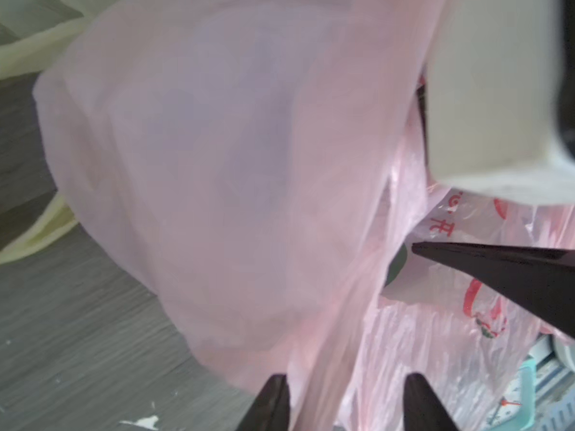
Tell me if pixel (x=23, y=335) is nearer to the camera than 11 cm. Answer yes or no. -> no
Report the depth value at pixel (x=9, y=216). A rough figure will do. -> 18 cm
Who's closer to the camera, pixel (x=152, y=395) or pixel (x=545, y=424)? -> pixel (x=152, y=395)
Can you tell me which is farther away, pixel (x=478, y=252) or pixel (x=6, y=263)? -> pixel (x=6, y=263)
the depth at pixel (x=571, y=301)? A rough figure will do. -> 8 cm
